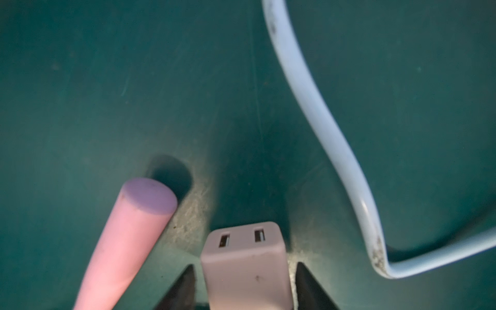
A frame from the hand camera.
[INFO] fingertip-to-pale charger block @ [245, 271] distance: 1.8 centimeters
